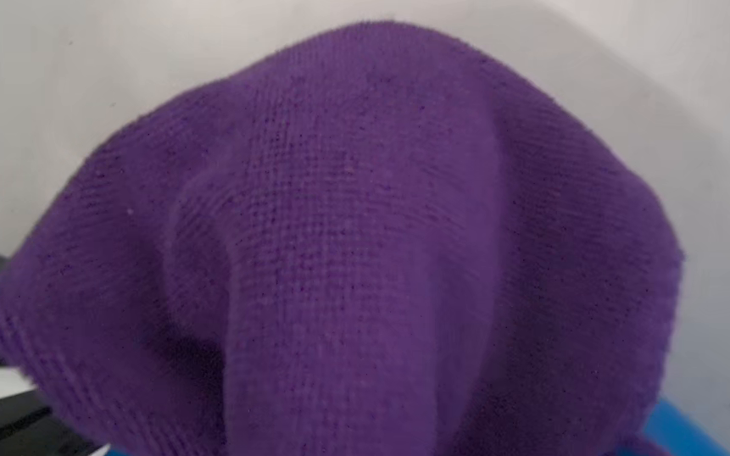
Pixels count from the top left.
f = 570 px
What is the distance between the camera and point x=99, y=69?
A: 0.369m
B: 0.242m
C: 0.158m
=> C
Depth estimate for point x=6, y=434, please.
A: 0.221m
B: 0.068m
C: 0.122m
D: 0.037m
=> C
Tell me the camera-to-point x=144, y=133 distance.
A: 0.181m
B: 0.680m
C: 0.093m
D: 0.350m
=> C
